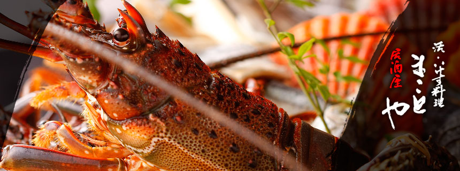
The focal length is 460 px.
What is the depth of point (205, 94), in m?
0.129
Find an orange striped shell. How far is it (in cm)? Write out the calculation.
Position in the image: (334, 45)
Opposite edges: (280, 63), (388, 26)
Apparent size = sqrt((388 - 280)^2 + (63 - 26)^2) = 114 px
Physical size: about 7.5 cm
Distance = focal length * physical size / apparent size = 460 * 7.5 / 114 = 30.3 cm
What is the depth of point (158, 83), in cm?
12.4
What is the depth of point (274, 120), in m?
0.140
